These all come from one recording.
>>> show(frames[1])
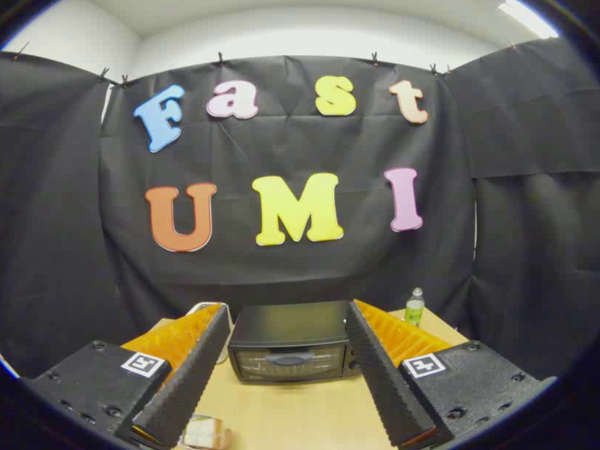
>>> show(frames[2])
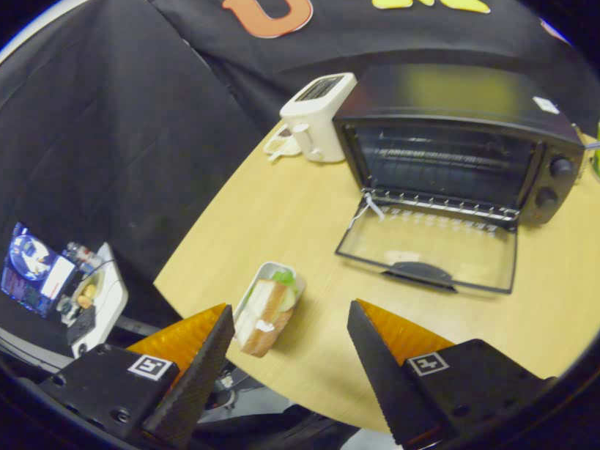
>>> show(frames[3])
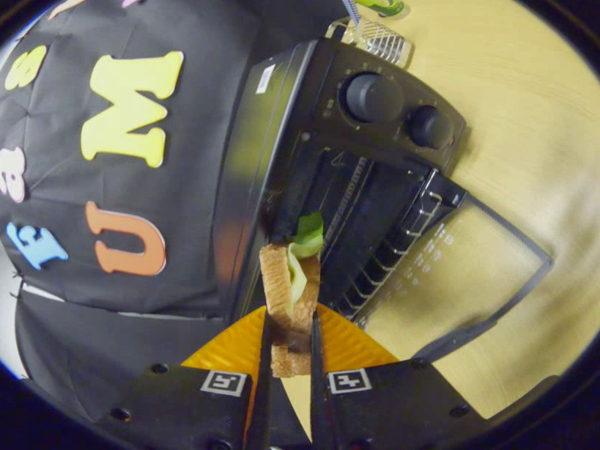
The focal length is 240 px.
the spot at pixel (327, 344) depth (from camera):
94 millimeters.
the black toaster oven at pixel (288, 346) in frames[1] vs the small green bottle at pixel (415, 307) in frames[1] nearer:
The black toaster oven.
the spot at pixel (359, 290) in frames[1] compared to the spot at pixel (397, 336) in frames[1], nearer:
The spot at pixel (397, 336) in frames[1].
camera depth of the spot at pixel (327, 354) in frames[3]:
84 millimeters.
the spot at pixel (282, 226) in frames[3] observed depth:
172 millimeters.
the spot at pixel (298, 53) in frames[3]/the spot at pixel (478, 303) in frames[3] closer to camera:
The spot at pixel (298, 53) in frames[3].
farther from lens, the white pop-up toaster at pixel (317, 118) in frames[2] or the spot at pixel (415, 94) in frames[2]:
The white pop-up toaster at pixel (317, 118) in frames[2].
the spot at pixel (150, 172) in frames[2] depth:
811 millimeters.
